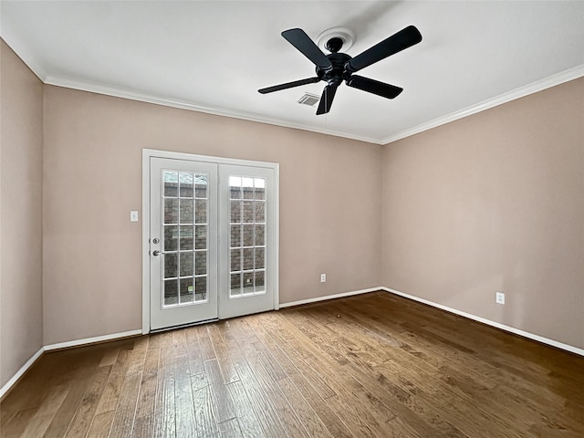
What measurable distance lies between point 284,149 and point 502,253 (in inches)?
119

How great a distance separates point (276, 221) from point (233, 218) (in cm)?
61

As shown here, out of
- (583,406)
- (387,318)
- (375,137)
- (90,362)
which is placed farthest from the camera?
(375,137)

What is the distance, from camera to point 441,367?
7.45ft

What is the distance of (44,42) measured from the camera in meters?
2.02

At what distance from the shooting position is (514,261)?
114 inches

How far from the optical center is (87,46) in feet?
6.77

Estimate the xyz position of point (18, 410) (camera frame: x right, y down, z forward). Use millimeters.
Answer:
(-1866, 1305, 1756)

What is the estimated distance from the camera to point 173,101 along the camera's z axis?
9.82 ft

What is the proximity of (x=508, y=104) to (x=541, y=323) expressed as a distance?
2.40 m

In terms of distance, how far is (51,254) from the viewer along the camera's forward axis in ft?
8.27

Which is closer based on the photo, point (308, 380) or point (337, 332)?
point (308, 380)

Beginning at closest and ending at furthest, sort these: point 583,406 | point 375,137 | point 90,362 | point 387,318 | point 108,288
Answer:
1. point 583,406
2. point 90,362
3. point 108,288
4. point 387,318
5. point 375,137

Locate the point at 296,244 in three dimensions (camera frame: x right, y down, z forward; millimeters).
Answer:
(61, 372, 3812)

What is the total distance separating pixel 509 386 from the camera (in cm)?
201

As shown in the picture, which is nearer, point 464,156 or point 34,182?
point 34,182

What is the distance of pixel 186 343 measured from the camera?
8.84ft

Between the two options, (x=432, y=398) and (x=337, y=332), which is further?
(x=337, y=332)

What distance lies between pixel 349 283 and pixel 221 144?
2932 mm

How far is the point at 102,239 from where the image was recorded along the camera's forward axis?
2.71m

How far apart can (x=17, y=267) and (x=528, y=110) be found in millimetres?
5057

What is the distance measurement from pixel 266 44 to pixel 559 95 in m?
2.89

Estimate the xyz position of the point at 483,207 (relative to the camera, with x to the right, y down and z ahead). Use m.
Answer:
(2.36, -0.14, 3.17)
